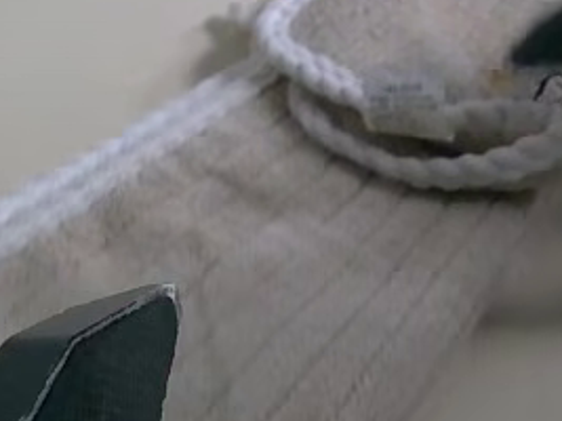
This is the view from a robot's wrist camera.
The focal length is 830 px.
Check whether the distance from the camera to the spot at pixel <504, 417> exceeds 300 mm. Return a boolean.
False
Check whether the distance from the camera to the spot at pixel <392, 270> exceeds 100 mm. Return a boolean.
True
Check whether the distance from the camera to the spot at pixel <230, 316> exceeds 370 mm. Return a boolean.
False
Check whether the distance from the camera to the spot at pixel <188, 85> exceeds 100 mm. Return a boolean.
True
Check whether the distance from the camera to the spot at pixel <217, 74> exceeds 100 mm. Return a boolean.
True
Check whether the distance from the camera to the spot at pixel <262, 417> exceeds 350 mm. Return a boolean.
False
